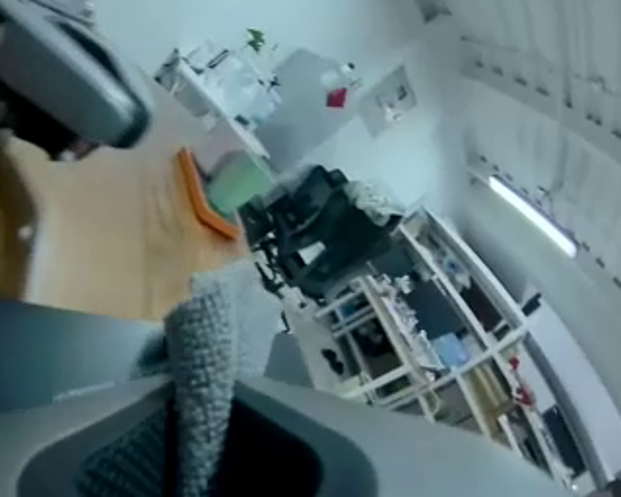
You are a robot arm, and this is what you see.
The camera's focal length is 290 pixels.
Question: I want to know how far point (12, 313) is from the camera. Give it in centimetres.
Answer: 6 centimetres

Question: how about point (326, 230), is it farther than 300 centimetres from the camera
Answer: No

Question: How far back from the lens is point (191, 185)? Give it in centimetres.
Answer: 40 centimetres

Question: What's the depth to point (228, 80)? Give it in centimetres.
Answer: 133 centimetres

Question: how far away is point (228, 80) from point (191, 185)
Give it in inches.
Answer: 48 inches

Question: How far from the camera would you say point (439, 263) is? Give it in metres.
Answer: 3.73 metres

